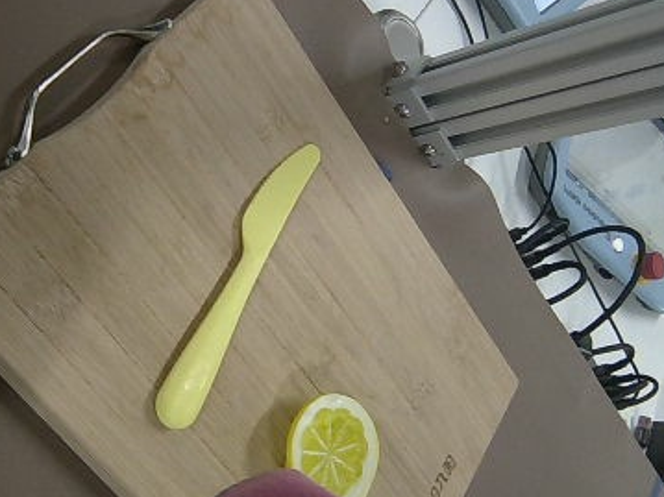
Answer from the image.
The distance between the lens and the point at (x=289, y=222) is 45.4 centimeters.
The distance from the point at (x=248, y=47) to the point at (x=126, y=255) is 13.5 centimeters.
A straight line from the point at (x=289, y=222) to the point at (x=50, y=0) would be 16.1 centimeters long.
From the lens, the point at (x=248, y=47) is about 44.6 centimeters away.
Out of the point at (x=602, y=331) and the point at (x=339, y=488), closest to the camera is the point at (x=339, y=488).
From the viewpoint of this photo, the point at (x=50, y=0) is 38.6 centimeters away.
